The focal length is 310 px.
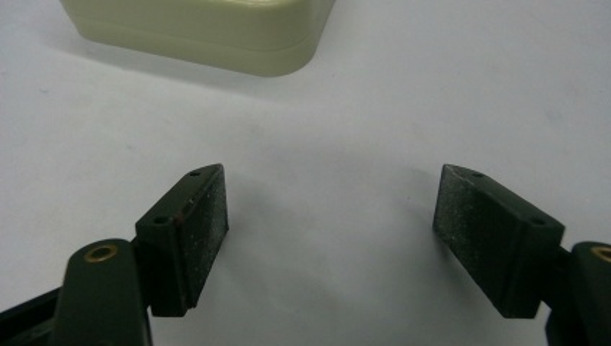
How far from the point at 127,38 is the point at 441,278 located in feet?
0.534

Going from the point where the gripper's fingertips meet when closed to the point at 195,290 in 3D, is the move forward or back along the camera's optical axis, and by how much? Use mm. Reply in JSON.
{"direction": "back", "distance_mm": 43}

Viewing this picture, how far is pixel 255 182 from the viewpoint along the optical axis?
11.7 cm

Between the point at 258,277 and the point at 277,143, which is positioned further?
the point at 277,143

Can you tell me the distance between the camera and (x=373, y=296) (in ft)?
0.322

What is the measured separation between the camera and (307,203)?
0.113 m

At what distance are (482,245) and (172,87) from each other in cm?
13.1

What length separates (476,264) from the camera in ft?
0.248

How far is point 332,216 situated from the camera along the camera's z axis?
4.34 inches

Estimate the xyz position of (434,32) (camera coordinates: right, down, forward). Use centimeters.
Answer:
(6.4, -6.9, 15.4)

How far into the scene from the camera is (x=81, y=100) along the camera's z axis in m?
0.134

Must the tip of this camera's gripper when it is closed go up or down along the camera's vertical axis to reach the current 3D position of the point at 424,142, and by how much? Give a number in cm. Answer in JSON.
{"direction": "up", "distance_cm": 1.9}

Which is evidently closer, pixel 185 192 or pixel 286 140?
pixel 185 192

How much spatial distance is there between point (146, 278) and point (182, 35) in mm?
106

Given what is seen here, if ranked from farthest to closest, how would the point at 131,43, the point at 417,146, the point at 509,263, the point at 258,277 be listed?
the point at 131,43 > the point at 417,146 > the point at 258,277 > the point at 509,263

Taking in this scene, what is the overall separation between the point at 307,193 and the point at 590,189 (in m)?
0.104

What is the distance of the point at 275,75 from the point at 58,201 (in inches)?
3.81

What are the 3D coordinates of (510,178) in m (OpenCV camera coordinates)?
(0.078, 0.002, 0.117)

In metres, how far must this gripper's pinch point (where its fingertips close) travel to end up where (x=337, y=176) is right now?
0.008

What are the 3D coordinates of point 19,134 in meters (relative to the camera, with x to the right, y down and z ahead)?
(-0.116, -0.015, 0.126)

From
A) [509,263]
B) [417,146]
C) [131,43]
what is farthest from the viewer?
[131,43]

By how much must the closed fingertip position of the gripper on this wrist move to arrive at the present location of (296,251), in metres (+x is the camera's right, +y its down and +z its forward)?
(-0.012, 0.020, -0.008)

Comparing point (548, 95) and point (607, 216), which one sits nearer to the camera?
point (607, 216)

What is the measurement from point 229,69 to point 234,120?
28 millimetres

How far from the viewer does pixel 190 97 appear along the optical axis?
13.5 cm

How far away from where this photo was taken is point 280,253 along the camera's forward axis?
10.4 cm

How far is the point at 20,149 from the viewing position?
0.123 meters
